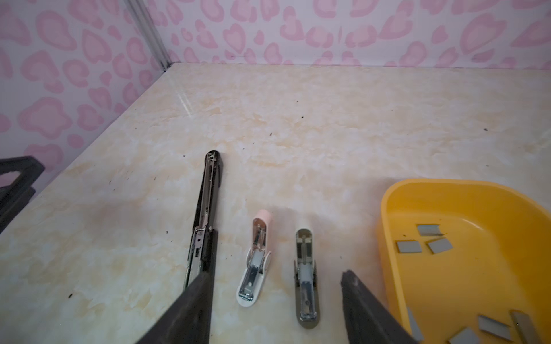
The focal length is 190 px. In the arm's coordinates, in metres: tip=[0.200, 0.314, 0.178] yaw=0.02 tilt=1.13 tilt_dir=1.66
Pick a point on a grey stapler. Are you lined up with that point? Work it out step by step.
Grey stapler: at (305, 277)
Going straight down, the gripper lands at: (293, 311)
Offset right in the picture ≈ 0.019 m
Offset up in the picture ≈ 0.031 m
Picture right, in the arm's axes = (cos(yaw), sin(yaw)) = (cos(0.02), sin(0.02)) = (1.000, 0.020)
Picture up, in the arm's axes = (-sin(yaw), cos(yaw)) = (-0.020, 1.000)
Move = offset right × picture right + offset up × picture up = 0.019 × (1.000, 0.020) + 0.031 × (-0.020, 1.000) = (0.018, 0.031) m
Goal = tip + move = (0.200, 0.314) + (0.018, 0.031) = (0.218, 0.345) m
Distance to move = √(0.018² + 0.031²) = 0.036 m
Lined up (within 0.02 m)? 0.036 ≥ 0.02, so no
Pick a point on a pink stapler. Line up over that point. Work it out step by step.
Pink stapler: at (254, 262)
Going straight down, the gripper lands at: (293, 311)
Offset right in the picture ≈ -0.044 m
Offset up in the picture ≈ 0.050 m
Picture right, in the arm's axes = (cos(yaw), sin(yaw)) = (cos(0.02), sin(0.02)) = (1.000, 0.020)
Picture up, in the arm's axes = (-sin(yaw), cos(yaw)) = (-0.020, 1.000)
Move = offset right × picture right + offset up × picture up = -0.044 × (1.000, 0.020) + 0.050 × (-0.020, 1.000) = (-0.045, 0.049) m
Goal = tip + move = (0.200, 0.314) + (-0.045, 0.049) = (0.155, 0.363) m
Distance to move = √((-0.045)² + 0.049²) = 0.067 m
Lined up already (within 0.02 m)? 0.067 ≥ 0.02, so no
